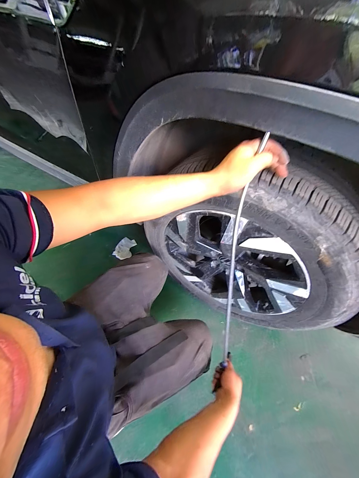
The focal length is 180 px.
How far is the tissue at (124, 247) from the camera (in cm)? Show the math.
Edges: (130, 239), (119, 259)
Real size ≈ 14.5 cm
Size in the image = √((130 - 119)² + (259 - 239)²) = 23 px
Distance from the camera = focal length × real size / size in the image = 180 × 14.5 / 23 = 113.5 cm
